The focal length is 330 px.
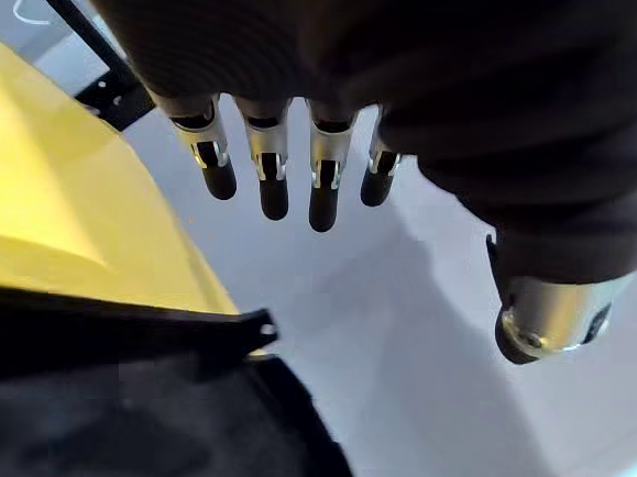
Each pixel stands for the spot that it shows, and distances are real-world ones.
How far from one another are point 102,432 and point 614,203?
151mm

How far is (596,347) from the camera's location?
56.5 cm

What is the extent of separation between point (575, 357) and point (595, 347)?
4.1 centimetres

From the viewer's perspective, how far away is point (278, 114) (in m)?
0.116

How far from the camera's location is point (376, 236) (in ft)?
2.010

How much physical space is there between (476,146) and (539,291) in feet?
0.341

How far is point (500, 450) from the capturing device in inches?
21.85

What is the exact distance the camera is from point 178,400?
4.45 inches

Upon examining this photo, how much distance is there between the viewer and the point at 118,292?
136 mm

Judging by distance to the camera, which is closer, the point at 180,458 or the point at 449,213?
the point at 180,458

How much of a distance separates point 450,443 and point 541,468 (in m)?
0.166

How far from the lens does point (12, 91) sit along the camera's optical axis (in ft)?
0.569

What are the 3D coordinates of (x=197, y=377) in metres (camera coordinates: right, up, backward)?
(-0.045, -0.053, -0.127)

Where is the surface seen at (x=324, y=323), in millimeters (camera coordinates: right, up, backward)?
(11, -156, -600)

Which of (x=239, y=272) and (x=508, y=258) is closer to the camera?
(x=508, y=258)

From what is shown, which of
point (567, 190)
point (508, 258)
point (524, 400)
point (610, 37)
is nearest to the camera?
point (610, 37)

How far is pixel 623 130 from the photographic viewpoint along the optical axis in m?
0.075

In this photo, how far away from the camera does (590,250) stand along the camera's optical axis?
0.369 feet

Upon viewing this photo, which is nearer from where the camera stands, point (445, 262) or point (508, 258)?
point (508, 258)

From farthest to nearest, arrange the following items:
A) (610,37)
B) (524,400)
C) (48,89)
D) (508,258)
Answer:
(524,400) > (48,89) > (508,258) > (610,37)

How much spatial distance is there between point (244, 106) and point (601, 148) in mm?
97

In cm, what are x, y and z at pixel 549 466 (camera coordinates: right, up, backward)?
(40.7, -40.3, -54.5)

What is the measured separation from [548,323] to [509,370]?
1.635ft
